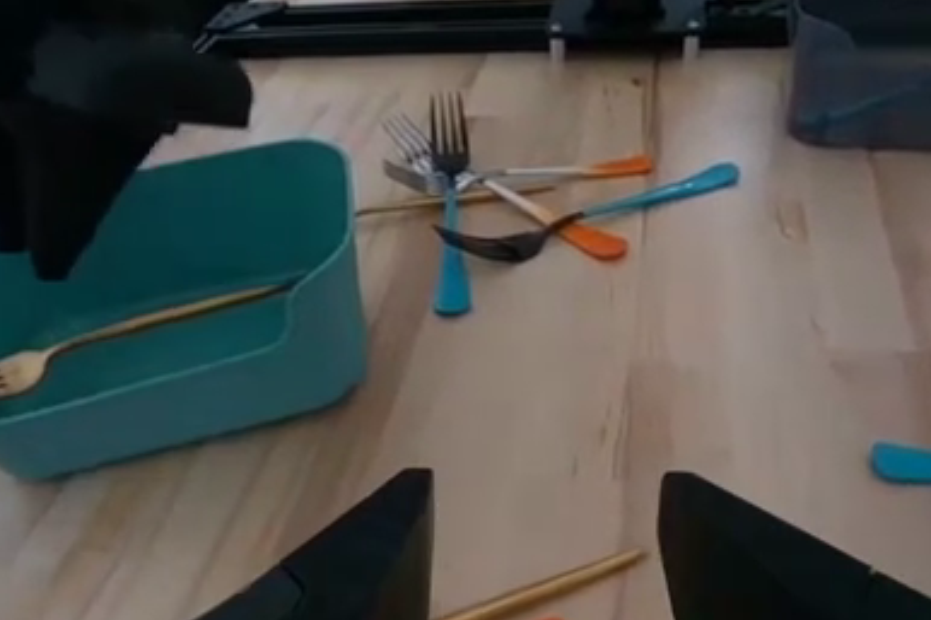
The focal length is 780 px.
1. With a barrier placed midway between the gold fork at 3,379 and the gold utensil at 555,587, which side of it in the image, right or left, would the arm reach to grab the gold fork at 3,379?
Left.
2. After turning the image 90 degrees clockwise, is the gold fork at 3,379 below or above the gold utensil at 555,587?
Above.
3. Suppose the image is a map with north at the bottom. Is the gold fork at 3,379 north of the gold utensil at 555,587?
No.
